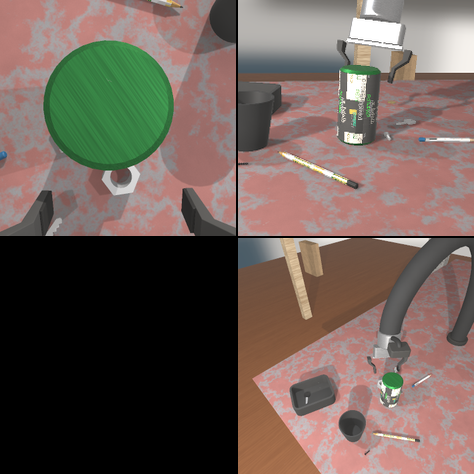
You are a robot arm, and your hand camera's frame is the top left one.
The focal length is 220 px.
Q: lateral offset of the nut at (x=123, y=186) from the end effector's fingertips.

right by 0.7 cm

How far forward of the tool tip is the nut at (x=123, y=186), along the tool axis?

7.4 cm

